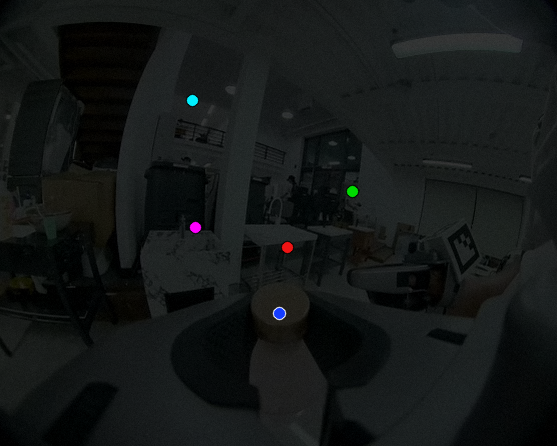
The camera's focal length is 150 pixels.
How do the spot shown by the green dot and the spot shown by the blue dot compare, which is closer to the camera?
The spot shown by the blue dot.

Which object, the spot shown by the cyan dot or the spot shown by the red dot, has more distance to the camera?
The spot shown by the cyan dot.

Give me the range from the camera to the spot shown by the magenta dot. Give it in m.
1.37 m.

